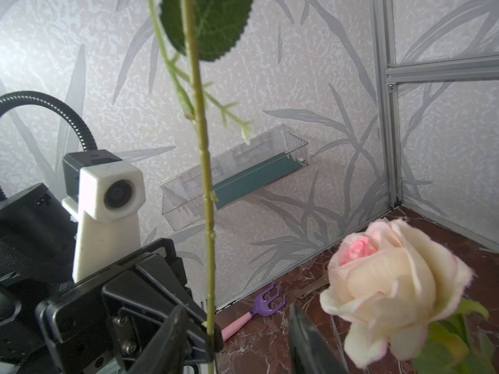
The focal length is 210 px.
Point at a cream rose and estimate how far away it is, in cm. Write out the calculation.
Position in the image: (400, 281)
Edges: (347, 334), (430, 239)
Size in the image = √((430 − 347)² + (334 − 239)²) = 126 px
Real size ≈ 7.4 cm
Distance = focal length × real size / size in the image = 210 × 7.4 / 126 = 12.3 cm
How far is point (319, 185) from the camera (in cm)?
67.6
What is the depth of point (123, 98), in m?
0.467
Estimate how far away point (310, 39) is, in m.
0.513
